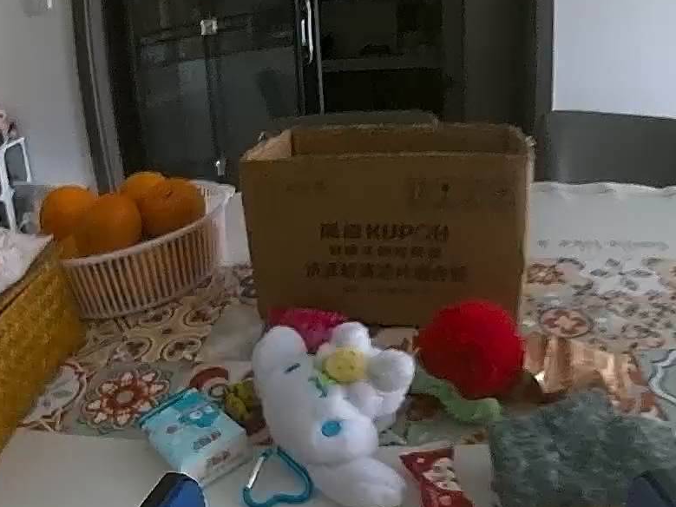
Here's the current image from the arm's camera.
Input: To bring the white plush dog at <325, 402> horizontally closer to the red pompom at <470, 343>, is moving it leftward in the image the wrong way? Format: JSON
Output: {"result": "yes"}
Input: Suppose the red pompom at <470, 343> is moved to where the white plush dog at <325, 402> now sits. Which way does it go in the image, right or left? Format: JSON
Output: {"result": "left"}
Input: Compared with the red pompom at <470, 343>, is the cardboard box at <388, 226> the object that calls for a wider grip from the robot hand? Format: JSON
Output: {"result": "yes"}
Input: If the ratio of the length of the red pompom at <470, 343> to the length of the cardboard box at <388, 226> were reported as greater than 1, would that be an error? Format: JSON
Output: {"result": "yes"}
